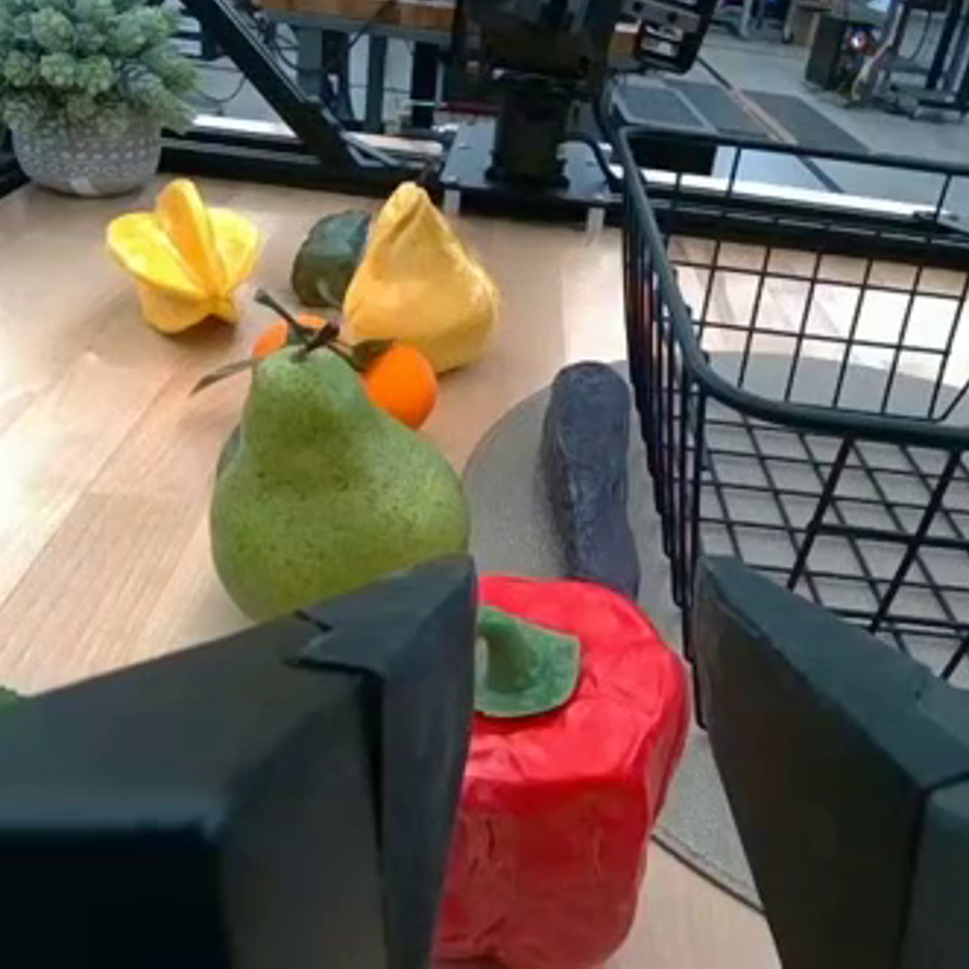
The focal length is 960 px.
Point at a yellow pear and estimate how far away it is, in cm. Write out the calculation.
Position in the image: (423, 294)
Opposite edges: (363, 252), (496, 306)
Size in the image = √((496 - 363)² + (306 - 252)²) = 144 px
True size ≈ 6.7 cm
Distance = focal length × true size / size in the image = 960 × 6.7 / 144 = 44.7 cm
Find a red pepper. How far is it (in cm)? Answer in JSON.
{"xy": [572, 765], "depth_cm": 18.1}
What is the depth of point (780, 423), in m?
0.209
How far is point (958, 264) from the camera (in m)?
0.727
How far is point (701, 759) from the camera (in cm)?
28.0
